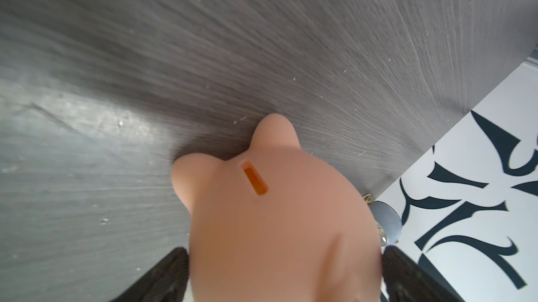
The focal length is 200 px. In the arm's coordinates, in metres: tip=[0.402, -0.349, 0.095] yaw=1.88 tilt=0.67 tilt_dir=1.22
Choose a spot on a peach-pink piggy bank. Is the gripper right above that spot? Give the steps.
Peach-pink piggy bank: at (285, 244)
Going straight down, the gripper lands at: (224, 150)
Offset right in the picture ≈ 0.001 m
Offset up in the picture ≈ 0.025 m (measured parallel to the ground, though from here the point appears below the landing spot)
Picture right, in the arm's axes = (cos(yaw), sin(yaw)) = (cos(1.88), sin(1.88)) = (-0.304, 0.953)
Picture up, in the arm's axes = (-sin(yaw), cos(yaw)) = (-0.953, -0.304)
Move = offset right · picture right + offset up · picture up = 0.001 · (-0.304, 0.953) + 0.025 · (-0.953, -0.304) = (-0.024, -0.007) m
New position = tip + move = (0.402, -0.349) + (-0.024, -0.007) = (0.378, -0.356) m
Length of the move = √((-0.024)² + (-0.007)²) = 0.025 m
Lined up (within 0.02 m)? 0.025 ≥ 0.02, so no
